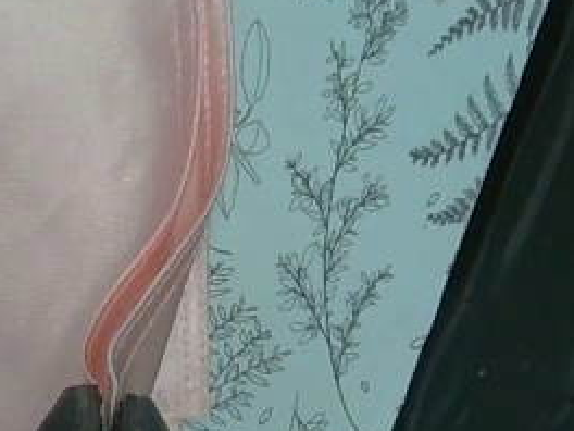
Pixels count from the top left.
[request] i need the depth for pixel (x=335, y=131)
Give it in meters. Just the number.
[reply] 0.241
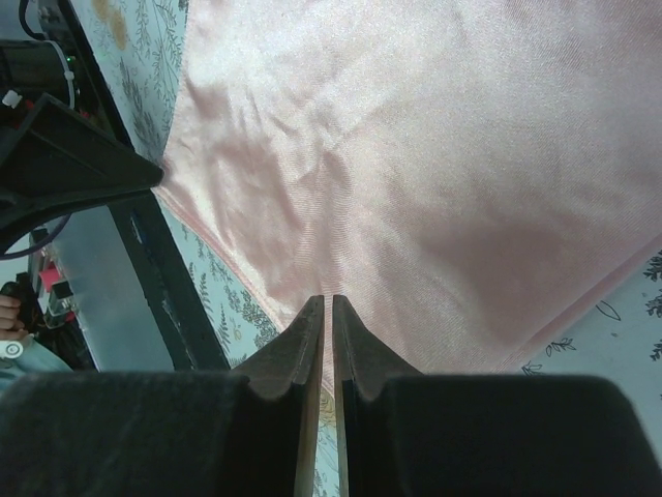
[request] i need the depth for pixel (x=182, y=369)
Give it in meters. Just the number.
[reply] 0.422
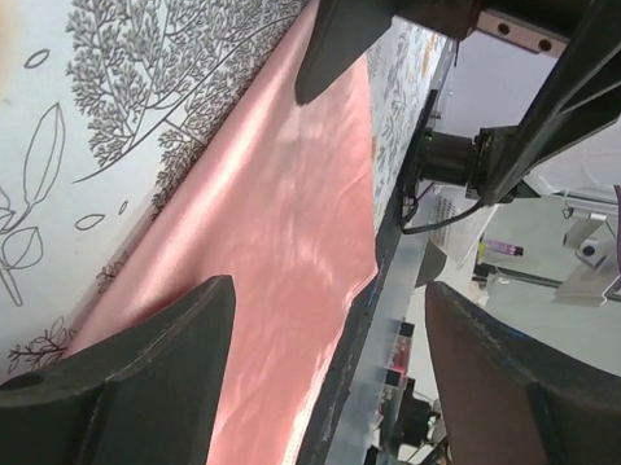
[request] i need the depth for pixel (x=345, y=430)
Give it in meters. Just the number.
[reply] 0.563
